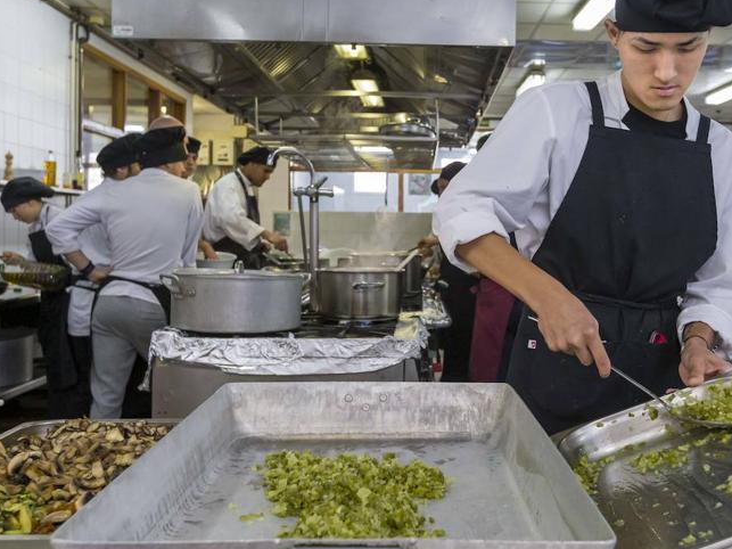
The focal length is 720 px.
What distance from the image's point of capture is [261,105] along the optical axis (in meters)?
4.47

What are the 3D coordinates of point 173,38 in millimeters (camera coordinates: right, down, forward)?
(-840, -1037, 3152)

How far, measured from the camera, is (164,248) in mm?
3505

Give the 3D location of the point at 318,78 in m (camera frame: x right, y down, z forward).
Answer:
(-0.27, -1.13, 4.09)

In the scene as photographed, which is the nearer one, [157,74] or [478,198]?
[478,198]

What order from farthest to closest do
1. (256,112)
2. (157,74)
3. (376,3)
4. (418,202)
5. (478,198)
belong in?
(418,202) → (157,74) → (256,112) → (376,3) → (478,198)

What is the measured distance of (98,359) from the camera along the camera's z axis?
141 inches

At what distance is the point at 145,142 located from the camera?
3.53 metres

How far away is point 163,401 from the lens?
2338 millimetres

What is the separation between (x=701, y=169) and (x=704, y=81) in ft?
27.2

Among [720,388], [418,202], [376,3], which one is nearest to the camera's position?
[720,388]

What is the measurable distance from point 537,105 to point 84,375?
126 inches

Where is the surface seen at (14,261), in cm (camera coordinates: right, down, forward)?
(-201, -8, 425)

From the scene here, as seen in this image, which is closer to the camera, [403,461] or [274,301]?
[403,461]

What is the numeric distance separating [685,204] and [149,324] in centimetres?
269

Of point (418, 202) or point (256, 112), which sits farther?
point (418, 202)

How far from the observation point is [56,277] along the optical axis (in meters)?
4.16

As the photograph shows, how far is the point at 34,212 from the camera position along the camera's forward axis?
4.48 meters

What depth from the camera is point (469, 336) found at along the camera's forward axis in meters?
4.79

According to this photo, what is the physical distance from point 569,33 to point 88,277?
16.8ft

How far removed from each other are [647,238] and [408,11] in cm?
210

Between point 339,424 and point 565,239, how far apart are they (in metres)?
0.59

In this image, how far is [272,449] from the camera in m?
1.26
